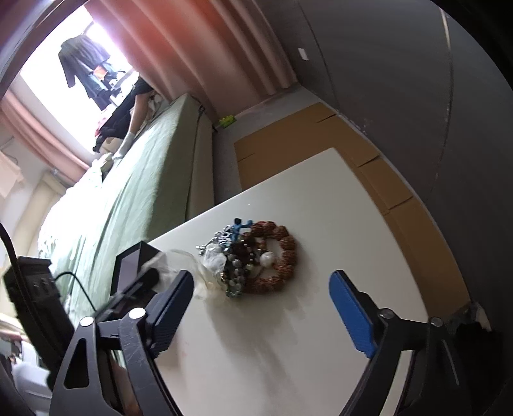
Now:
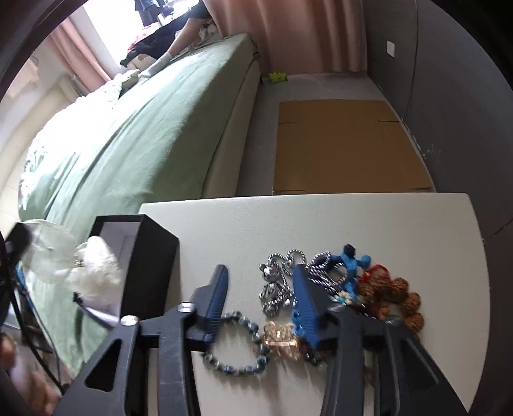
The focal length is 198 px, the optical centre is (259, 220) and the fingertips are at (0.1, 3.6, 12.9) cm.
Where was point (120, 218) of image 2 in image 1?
[128, 251]
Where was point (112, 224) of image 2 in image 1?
[126, 259]
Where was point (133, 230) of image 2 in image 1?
[139, 258]
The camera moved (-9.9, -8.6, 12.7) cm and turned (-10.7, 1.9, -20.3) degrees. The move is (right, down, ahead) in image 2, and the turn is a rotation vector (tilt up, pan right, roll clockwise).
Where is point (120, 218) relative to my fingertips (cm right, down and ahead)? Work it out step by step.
Match in image 1: (128, 251)
Lens distortion: too large to triangulate
Estimated depth ≈ 17.4 cm
Right of the camera ≈ -14.9 cm
Down from the camera ≈ -0.2 cm
Offset = (right, down, depth) − fingertips = (-14.9, -0.2, 17.4) − (0.1, 3.6, 12.9) = (-15.0, -3.8, 4.5) cm
If I closed now, would that point be between the fingertips? no
